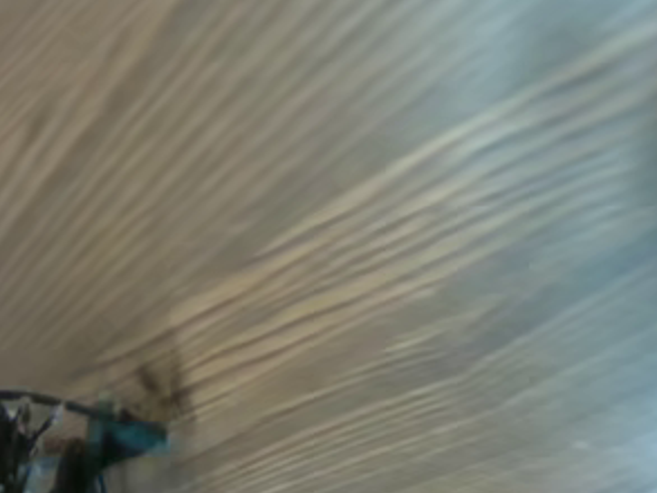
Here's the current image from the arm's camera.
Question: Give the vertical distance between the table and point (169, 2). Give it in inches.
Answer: Roughly 0.0 inches.

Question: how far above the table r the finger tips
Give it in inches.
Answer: Roughly 7.8 inches.

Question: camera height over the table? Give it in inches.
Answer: Roughly 10.8 inches.

